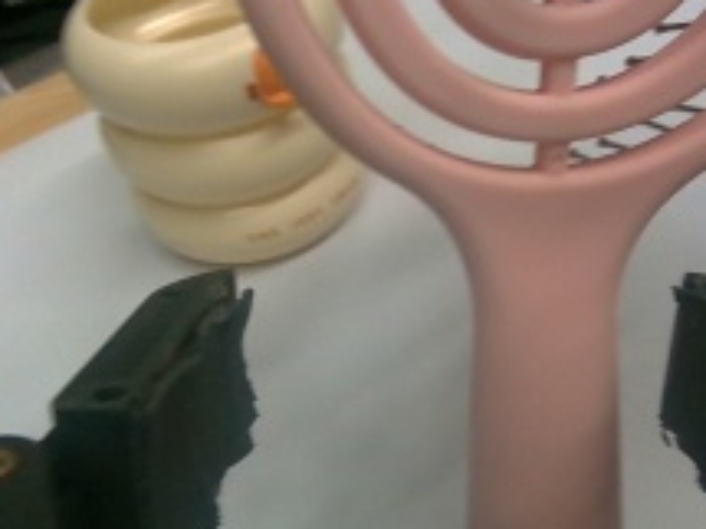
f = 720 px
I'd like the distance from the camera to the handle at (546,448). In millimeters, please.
105mm

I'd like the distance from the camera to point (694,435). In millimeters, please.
91mm

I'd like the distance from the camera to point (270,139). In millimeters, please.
260mm

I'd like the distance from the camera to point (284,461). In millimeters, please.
237mm

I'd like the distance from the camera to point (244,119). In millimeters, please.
249mm

